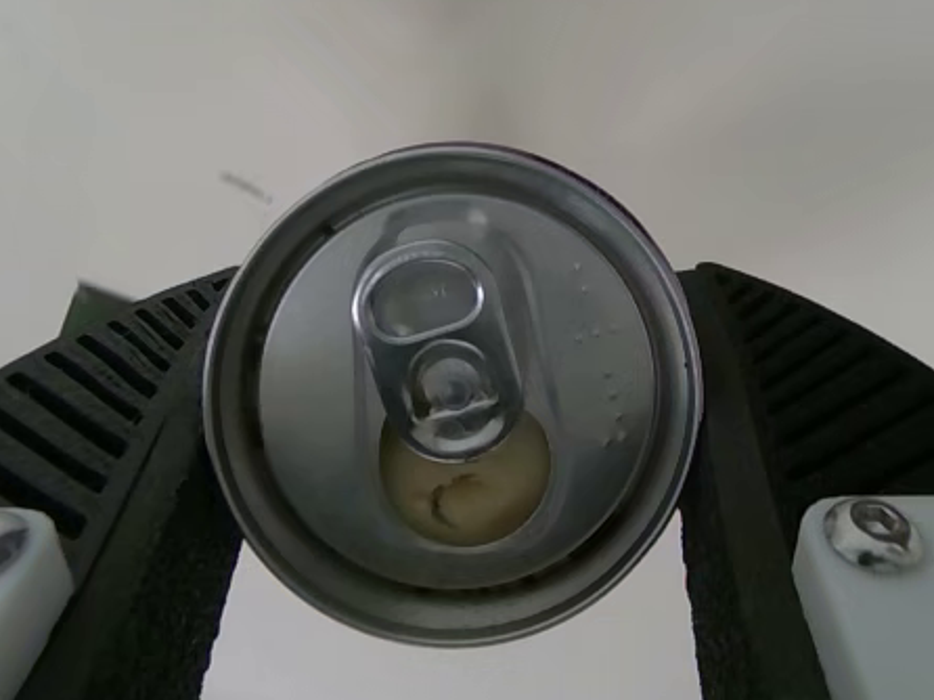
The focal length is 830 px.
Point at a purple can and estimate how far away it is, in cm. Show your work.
Position in the image: (315, 426)
Opposite edges: (386, 156), (522, 636)
Span in the image = √((522 − 386)² + (636 − 156)²) = 499 px
True span ≈ 5.4 cm
Depth = focal length × true span / span in the image = 830 × 5.4 / 499 = 9.0 cm
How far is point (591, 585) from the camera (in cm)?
8.8
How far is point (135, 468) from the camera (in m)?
0.080
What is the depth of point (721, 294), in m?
0.107
